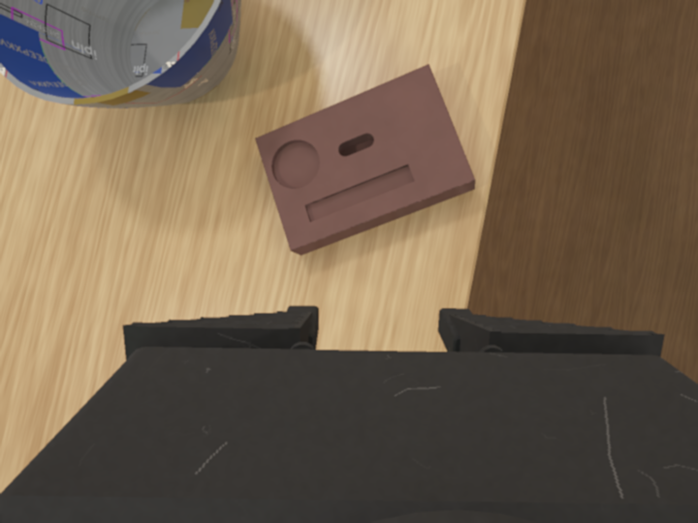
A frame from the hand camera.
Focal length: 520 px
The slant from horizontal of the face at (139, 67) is 0 deg.
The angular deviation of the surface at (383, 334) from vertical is 90 deg.
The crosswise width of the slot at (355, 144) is 0.011 m.
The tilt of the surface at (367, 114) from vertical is 90 deg.
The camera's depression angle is 76 deg.
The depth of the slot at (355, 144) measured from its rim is 0.015 m.
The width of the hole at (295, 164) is 0.038 m.
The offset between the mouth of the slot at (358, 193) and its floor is 0.004 m.
